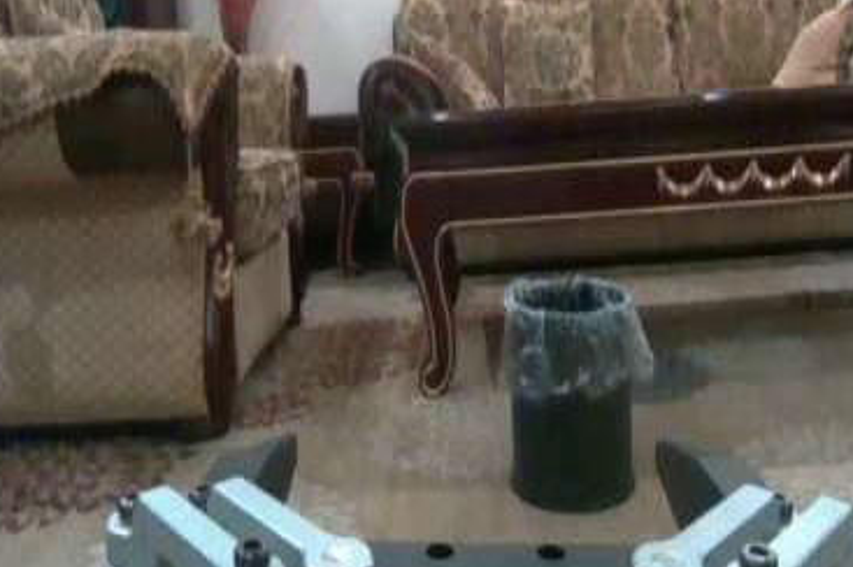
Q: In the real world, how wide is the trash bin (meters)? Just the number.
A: 0.20
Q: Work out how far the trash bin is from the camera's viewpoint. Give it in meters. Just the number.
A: 1.24
